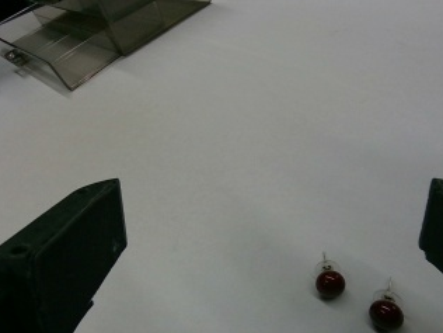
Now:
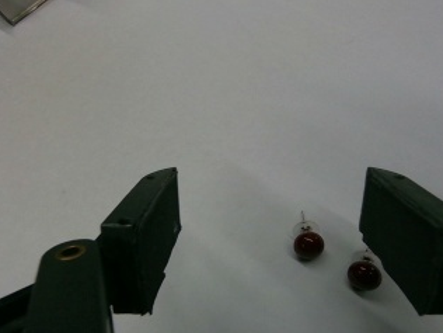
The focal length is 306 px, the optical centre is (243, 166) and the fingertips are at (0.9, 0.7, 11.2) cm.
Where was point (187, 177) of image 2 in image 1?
[214, 219]
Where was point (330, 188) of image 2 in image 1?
[350, 231]
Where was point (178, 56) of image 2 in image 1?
[209, 114]
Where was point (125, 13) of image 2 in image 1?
[164, 79]
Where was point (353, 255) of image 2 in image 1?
[374, 294]
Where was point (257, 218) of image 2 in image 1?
[280, 258]
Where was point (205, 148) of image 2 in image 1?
[233, 194]
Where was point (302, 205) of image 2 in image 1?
[324, 246]
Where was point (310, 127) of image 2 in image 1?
[331, 175]
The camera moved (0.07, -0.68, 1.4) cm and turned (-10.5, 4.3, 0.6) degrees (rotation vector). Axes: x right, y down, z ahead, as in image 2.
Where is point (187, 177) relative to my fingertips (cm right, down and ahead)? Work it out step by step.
Match in image 1: (214, 219)
Lens distortion: small
With the camera's turn undone = (214, 219) rotated by (10.5, -4.3, -0.6) degrees = (191, 163)
Disparity in y = 163 - 177 = -14 px
Pixels from centre = 163 - 166 = -3 px
Depth = (focal length × move down - pixels from centre × move ahead) / disparity = (306 × (-0.68) - (-3) × 1.4) / (-14) = (-208.08 - (-4.2)) / (-14) = -203.88 / (-14) = 14.6 cm
Right of the camera = (x - centre x) × depth / focal length = (187 - 243) × 14.6 / 306 = -2.7 cm
Down from the camera = (y - centre y) × depth / focal length = (177 - 166) × 14.6 / 306 = 0.5 cm
Offset = (right, down, depth) - fingertips = (-2.7, 0.5, 14.6) - (0.9, 0.7, 11.2) = (-3.6, -0.2, 3.4) cm
Between the fingers? no
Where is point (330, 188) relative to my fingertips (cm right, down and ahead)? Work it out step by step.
Match in image 1: (350, 231)
Lens distortion: small
With the camera's turn undone = (350, 231) rotated by (10.5, -4.3, -0.6) degrees = (323, 172)
Disparity in y = 172 - 188 = -16 px
Pixels from centre = 172 - 166 = 6 px
Depth = (focal length × move down - pixels from centre × move ahead) / disparity = (306 × (-0.68) - 6 × 1.4) / (-16) = (-208.08 - 8.4) / (-16) = -216.48 / (-16) = 13.5 cm
Right of the camera = (x - centre x) × depth / focal length = (330 - 243) × 13.5 / 306 = 3.8 cm
Down from the camera = (y - centre y) × depth / focal length = (188 - 166) × 13.5 / 306 = 1.0 cm
Offset = (right, down, depth) - fingertips = (3.8, 1.0, 13.5) - (0.9, 0.7, 11.2) = (2.9, 0.3, 2.3) cm
Between the fingers? no
